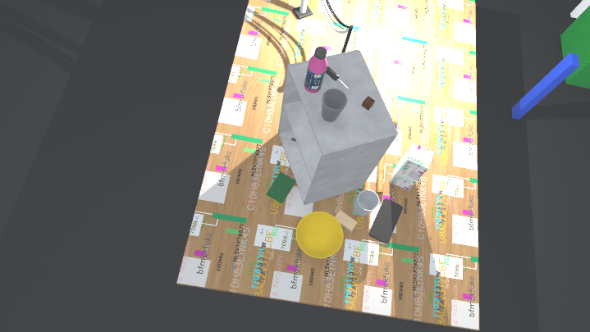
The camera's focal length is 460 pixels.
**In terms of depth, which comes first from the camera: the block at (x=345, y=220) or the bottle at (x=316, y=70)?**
The bottle.

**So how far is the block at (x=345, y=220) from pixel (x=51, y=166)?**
5.0 feet.

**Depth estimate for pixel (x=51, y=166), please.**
7.4 feet.

